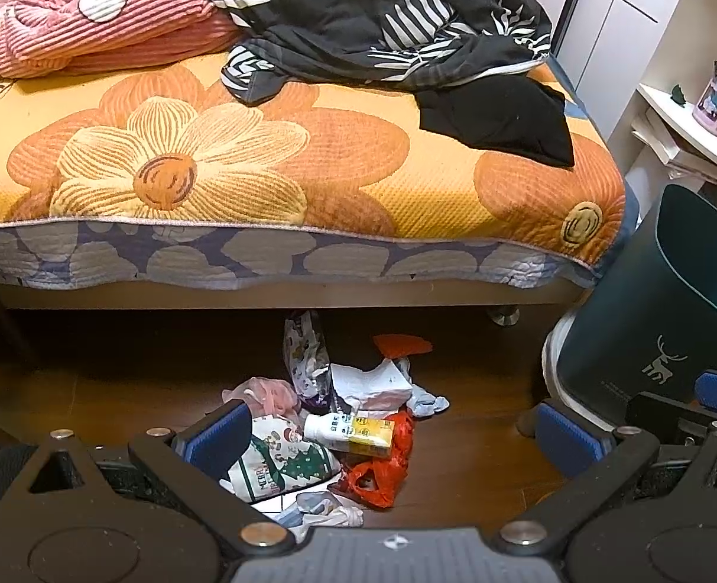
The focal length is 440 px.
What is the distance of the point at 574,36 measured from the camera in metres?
1.119

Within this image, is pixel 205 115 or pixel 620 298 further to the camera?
pixel 205 115

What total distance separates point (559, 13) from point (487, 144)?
3.373ft

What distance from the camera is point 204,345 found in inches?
31.73

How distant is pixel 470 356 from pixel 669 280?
1.590 ft

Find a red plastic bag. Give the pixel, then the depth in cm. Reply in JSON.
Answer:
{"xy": [382, 472], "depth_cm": 65.5}

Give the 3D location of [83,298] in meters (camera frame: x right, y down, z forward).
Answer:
(-0.427, 0.009, 0.591)

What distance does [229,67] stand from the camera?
60.0 centimetres

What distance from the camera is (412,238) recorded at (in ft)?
1.801

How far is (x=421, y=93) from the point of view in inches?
24.46

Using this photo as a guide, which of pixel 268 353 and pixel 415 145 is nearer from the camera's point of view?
pixel 415 145

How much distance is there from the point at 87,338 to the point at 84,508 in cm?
88.6

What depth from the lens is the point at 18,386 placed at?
70.2 cm

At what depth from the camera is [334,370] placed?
0.747m

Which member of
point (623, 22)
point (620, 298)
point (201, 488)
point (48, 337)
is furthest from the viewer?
point (623, 22)

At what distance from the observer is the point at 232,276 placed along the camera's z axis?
576 millimetres

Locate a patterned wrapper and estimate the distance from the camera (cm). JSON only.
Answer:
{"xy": [308, 359], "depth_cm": 75.2}

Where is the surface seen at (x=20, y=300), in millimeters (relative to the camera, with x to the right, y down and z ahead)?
(-563, 12, 576)

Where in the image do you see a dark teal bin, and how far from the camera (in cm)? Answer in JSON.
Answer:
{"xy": [677, 318], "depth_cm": 41.0}

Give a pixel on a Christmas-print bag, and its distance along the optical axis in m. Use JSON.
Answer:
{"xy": [275, 466], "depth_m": 0.647}

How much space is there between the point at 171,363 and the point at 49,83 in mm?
586
